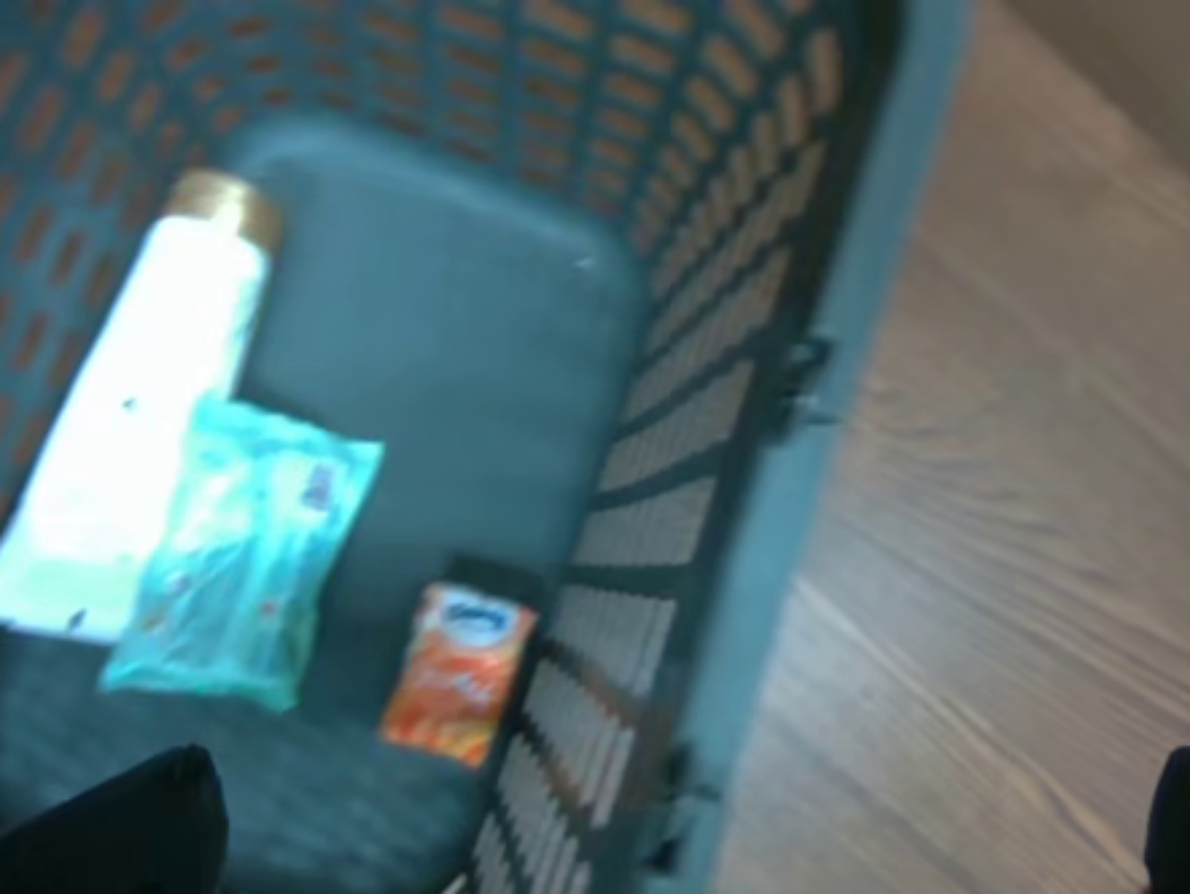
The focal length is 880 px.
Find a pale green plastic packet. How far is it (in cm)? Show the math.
Pixel: (219, 636)
Endpoints: (198, 692), (292, 420)
Size in pixels = sqrt((292 - 198)^2 + (692 - 420)^2) = 288 px
Real size: about 12.6 cm
Distance from the camera = focal length * real size / size in pixels = 880 * 12.6 / 288 = 38.5 cm
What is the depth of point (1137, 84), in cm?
55.5
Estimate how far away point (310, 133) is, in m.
0.43
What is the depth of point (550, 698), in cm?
36.7
